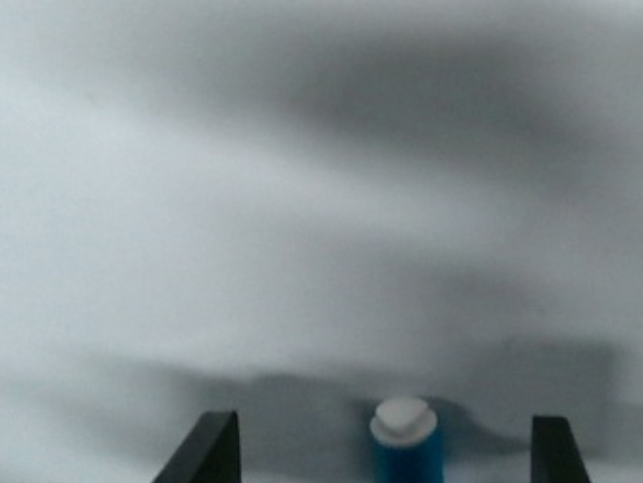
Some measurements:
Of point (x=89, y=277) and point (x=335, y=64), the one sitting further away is point (x=89, y=277).
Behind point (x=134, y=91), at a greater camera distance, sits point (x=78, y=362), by 25 millimetres.
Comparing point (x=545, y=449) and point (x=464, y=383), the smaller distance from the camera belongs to point (x=545, y=449).
